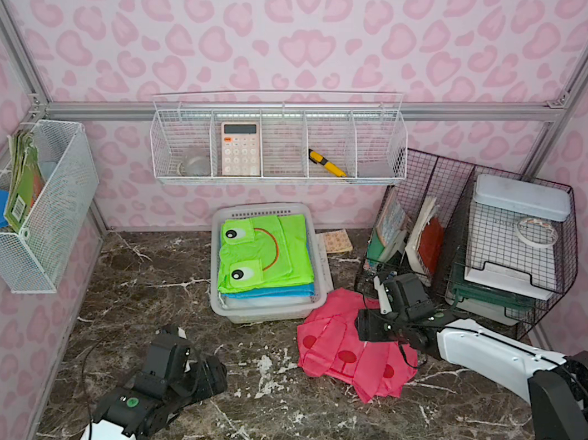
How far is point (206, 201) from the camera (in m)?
1.21
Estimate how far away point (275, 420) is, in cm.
87.4
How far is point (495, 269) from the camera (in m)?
0.88
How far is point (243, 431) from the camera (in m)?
0.86
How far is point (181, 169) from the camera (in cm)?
99.4
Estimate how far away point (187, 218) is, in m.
1.25
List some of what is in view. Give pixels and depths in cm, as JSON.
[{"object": "green booklets in basket", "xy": [28, 176], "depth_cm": 74.3}, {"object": "books in black rack", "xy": [424, 249], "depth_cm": 107.6}, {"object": "tan patterned card", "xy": [335, 241], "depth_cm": 119.1}, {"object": "white calculator", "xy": [240, 153], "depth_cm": 95.9}, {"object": "white plastic lidded box", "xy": [506, 244], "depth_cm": 90.7}, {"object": "black wire rack", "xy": [505, 242], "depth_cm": 91.4}]
